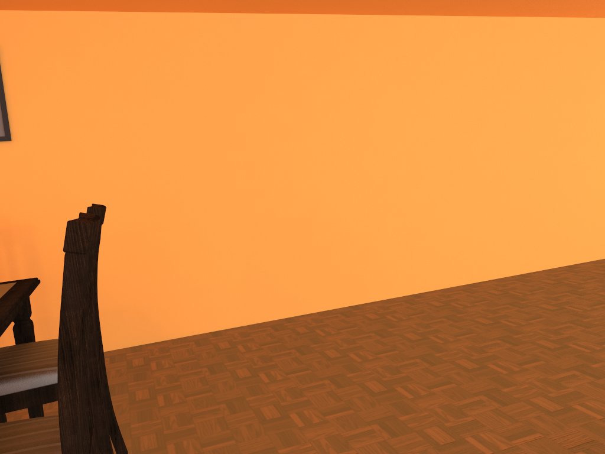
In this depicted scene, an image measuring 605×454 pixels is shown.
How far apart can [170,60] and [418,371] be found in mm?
1955

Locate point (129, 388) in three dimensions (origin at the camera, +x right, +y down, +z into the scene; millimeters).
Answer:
(-729, 679, 2201)

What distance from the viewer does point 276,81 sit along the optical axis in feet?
9.61

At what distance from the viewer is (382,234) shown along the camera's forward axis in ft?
10.6

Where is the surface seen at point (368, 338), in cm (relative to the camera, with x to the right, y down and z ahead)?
(32, 54, 256)

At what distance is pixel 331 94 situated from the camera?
120 inches

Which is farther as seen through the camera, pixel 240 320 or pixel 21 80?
pixel 240 320

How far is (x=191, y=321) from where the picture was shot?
2869 millimetres

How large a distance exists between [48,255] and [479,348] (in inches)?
82.7

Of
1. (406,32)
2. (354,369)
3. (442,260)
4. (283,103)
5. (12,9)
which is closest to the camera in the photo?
(354,369)

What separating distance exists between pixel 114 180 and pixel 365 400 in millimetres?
1668

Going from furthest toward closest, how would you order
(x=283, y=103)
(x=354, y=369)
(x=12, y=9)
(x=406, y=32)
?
(x=406, y=32) → (x=283, y=103) → (x=12, y=9) → (x=354, y=369)

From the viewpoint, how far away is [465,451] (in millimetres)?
1506

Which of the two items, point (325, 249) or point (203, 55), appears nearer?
point (203, 55)

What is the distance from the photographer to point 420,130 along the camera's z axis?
10.7ft

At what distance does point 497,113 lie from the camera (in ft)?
11.3

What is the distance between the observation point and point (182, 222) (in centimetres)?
281

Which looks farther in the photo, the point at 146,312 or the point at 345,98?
the point at 345,98

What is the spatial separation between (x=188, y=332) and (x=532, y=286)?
210 cm

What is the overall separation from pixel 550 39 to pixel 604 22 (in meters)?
0.50

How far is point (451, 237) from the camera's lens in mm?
3391

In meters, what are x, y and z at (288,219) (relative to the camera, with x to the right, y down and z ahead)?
(-0.08, -0.04, 3.01)

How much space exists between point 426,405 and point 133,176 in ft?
5.93
